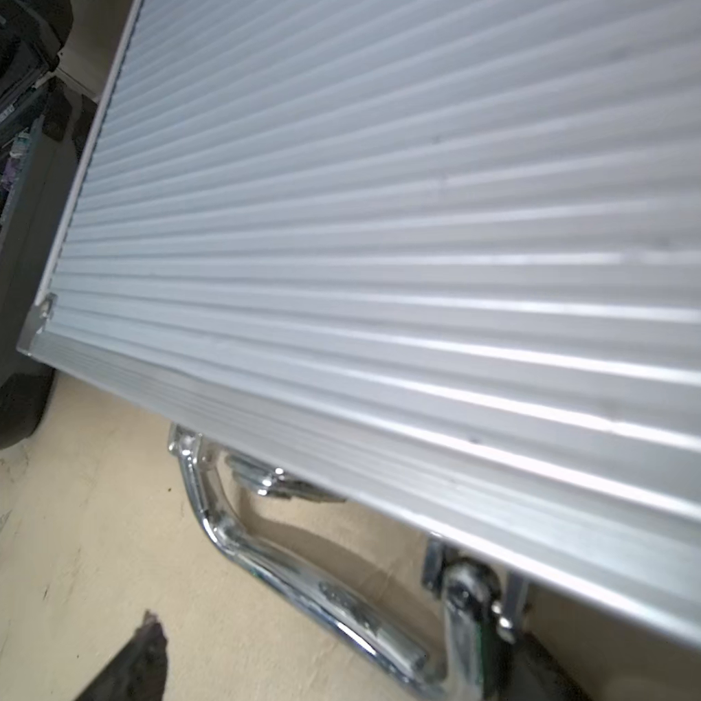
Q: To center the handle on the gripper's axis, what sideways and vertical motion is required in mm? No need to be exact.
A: Roughly 25 millimetres right and 7 millimetres down.
